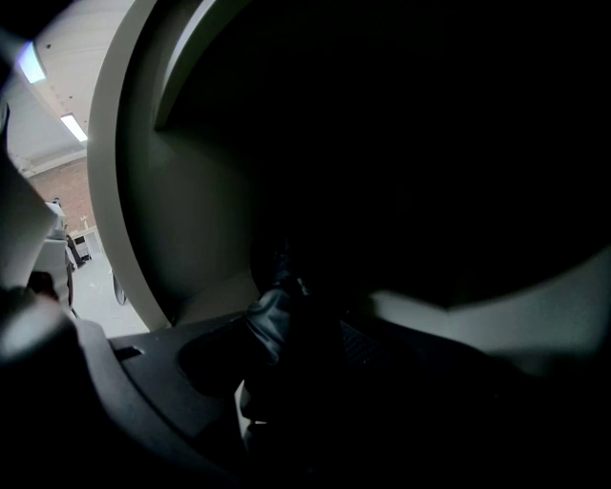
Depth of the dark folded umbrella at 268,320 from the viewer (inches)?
Seen from the camera, the dark folded umbrella at 268,320 lies at a depth of 3.0 in.
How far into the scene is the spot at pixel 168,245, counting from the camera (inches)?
Seen from the camera, the spot at pixel 168,245 lies at a depth of 4.5 in.
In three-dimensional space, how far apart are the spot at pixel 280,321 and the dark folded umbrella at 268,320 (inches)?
The vector from the spot at pixel 280,321 to the dark folded umbrella at 268,320 has a length of 0.3 in.
